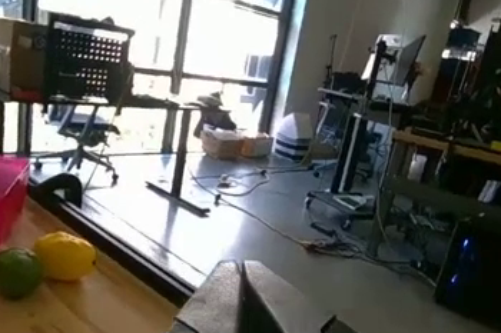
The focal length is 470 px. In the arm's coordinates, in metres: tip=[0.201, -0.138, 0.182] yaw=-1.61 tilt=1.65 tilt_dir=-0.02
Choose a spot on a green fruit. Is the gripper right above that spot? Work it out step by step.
Green fruit: at (15, 265)
Going straight down, the gripper lands: below the picture
Offset right in the picture ≈ -0.163 m
Offset up in the picture ≈ 0.301 m
Picture right, in the arm's axes = (cos(yaw), sin(yaw)) = (cos(-1.61), sin(-1.61)) = (-0.039, -0.999)
Picture up, in the arm's axes = (-sin(yaw), cos(yaw)) = (0.999, -0.039)
Move = offset right * picture right + offset up * picture up = -0.163 * (-0.039, -0.999) + 0.301 * (0.999, -0.039) = (0.307, 0.151) m
New position = tip + move = (0.201, -0.138) + (0.307, 0.151) = (0.508, 0.013) m
Length of the move = sqrt(0.307^2 + 0.151^2) = 0.342 m
Lined up (within 0.02 m)? 0.342 >= 0.02, so no
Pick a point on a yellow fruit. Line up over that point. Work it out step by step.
Yellow fruit: at (66, 255)
Going straight down, the gripper lands: below the picture
Offset right in the picture ≈ -0.125 m
Offset up in the picture ≈ 0.337 m
Picture right, in the arm's axes = (cos(yaw), sin(yaw)) = (cos(-1.61), sin(-1.61)) = (-0.039, -0.999)
Picture up, in the arm's axes = (-sin(yaw), cos(yaw)) = (0.999, -0.039)
Move = offset right * picture right + offset up * picture up = -0.125 * (-0.039, -0.999) + 0.337 * (0.999, -0.039) = (0.342, 0.112) m
New position = tip + move = (0.201, -0.138) + (0.342, 0.112) = (0.543, -0.026) m
Length of the move = sqrt(0.342^2 + 0.112^2) = 0.360 m
Lined up to begin with (within 0.02 m)? 0.360 >= 0.02, so no
